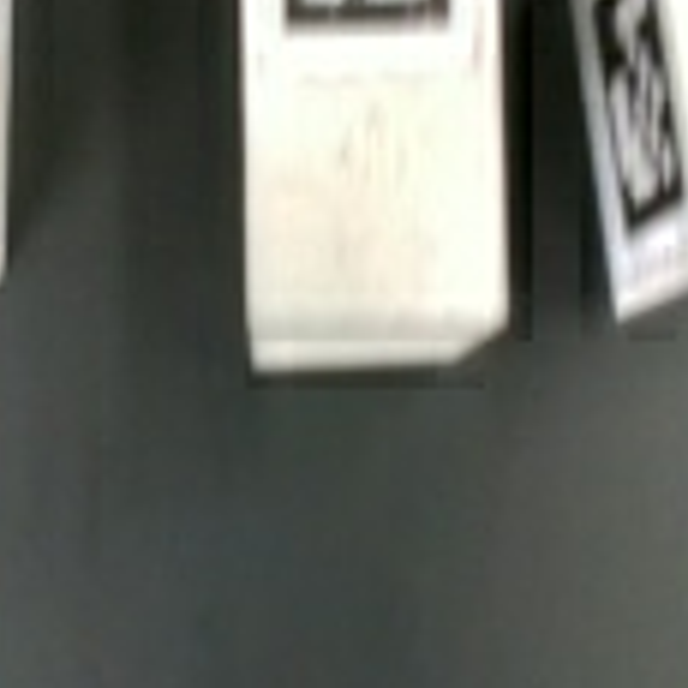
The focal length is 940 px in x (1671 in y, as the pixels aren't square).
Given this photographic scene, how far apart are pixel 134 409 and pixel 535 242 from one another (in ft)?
0.200

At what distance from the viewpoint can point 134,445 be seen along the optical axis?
0.137 m

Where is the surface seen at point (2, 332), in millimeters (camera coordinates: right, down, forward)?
(-50, -1, 136)

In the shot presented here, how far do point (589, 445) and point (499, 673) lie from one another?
2.3 centimetres

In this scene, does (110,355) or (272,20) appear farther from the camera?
(110,355)

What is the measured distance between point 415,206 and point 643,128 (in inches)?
1.46

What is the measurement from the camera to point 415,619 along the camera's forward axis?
13.9 cm

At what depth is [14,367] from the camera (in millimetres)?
136

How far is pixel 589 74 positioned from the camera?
0.139 metres

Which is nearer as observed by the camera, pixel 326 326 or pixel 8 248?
pixel 326 326

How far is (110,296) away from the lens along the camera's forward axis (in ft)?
0.450

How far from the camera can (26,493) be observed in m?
0.135

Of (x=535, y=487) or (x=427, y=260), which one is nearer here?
(x=427, y=260)

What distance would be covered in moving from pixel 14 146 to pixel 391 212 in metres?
0.063

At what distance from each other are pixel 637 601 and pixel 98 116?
0.292 ft

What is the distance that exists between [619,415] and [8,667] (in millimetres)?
92

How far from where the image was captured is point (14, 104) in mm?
136

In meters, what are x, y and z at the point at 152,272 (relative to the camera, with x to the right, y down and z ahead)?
(-0.028, -0.006, 0.138)

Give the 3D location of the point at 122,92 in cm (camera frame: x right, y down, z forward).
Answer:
(-3.3, -2.1, 13.8)

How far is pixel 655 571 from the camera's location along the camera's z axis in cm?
14.2

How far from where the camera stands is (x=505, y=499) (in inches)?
5.54
